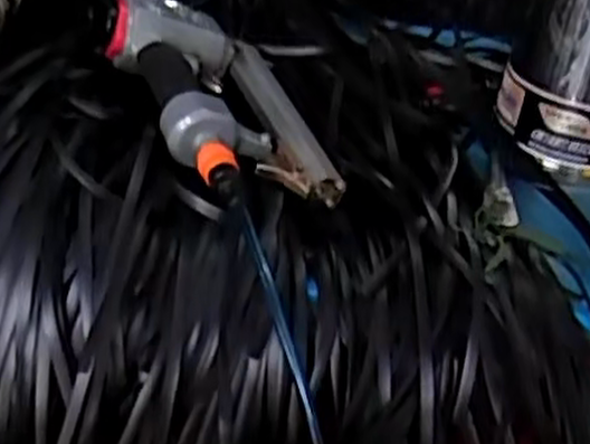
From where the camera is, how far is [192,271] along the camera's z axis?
613 millimetres

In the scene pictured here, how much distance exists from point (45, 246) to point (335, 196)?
0.223 m

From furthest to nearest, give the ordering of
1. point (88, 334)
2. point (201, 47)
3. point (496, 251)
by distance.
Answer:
point (201, 47), point (496, 251), point (88, 334)

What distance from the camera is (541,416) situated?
59.6cm

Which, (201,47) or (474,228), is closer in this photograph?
(474,228)

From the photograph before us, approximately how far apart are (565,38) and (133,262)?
0.459m

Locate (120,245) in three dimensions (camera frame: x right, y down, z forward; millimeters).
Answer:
(-120, 17, 601)

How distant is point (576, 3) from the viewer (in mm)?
783

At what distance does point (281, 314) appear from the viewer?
1.838 feet

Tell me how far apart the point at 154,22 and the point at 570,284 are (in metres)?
0.401

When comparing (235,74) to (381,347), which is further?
(235,74)

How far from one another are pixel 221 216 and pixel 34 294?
0.138m

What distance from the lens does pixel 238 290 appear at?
593mm

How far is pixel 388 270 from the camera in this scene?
0.616 m

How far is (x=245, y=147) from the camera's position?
27.15 inches

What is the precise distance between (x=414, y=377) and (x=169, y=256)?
0.191 meters

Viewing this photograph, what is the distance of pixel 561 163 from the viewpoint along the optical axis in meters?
0.811

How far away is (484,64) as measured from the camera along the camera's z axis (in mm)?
977

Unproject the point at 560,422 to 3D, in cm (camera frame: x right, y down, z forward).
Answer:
(18.5, 14.0, 59.8)

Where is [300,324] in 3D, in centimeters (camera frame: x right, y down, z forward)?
(0.4, 7.3, 61.3)

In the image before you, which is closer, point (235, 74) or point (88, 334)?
point (88, 334)

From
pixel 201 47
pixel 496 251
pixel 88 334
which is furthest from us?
pixel 201 47

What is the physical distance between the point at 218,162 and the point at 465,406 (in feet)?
0.803
